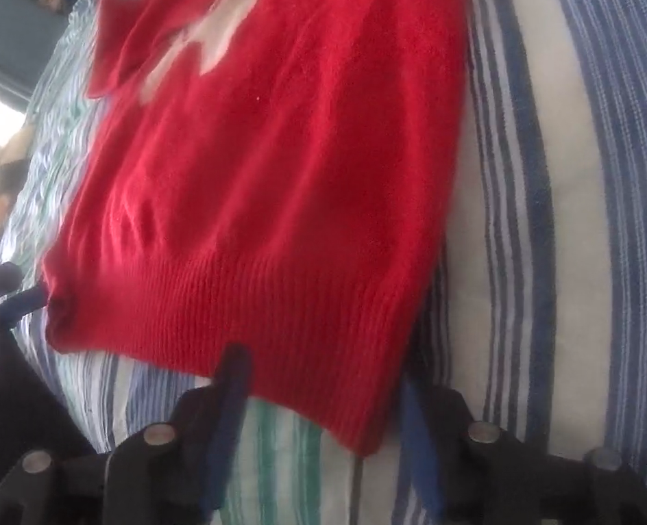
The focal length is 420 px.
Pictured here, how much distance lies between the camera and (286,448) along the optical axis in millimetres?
129

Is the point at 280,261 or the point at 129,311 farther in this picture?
the point at 129,311

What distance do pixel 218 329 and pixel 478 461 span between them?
99 mm

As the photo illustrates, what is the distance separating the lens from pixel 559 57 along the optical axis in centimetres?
9.0

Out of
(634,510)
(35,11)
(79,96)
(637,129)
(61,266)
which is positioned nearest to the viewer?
(634,510)

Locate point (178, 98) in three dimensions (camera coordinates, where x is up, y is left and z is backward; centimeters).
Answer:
(9.2, 8.1, -21.5)

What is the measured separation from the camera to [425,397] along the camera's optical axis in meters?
0.09

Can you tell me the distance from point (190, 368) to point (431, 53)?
137 millimetres

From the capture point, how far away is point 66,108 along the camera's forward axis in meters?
0.51

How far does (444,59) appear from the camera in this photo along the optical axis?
0.11 metres

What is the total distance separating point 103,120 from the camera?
338mm

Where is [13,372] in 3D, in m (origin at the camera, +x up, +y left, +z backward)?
(-0.117, 0.315, -0.337)

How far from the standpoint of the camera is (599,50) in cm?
8.2

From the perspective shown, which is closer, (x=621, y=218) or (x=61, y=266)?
(x=621, y=218)

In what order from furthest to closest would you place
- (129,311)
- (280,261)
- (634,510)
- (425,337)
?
(129,311), (280,261), (425,337), (634,510)

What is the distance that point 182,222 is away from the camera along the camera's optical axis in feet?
0.57

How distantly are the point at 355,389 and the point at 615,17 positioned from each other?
0.13 meters

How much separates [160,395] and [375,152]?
13.4cm

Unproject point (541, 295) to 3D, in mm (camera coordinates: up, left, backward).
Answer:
(-8, -50, -87)

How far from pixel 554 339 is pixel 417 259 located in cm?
4.0

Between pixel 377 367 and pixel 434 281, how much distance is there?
0.087 ft

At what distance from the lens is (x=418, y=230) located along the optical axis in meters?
0.11

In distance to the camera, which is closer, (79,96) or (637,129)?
(637,129)
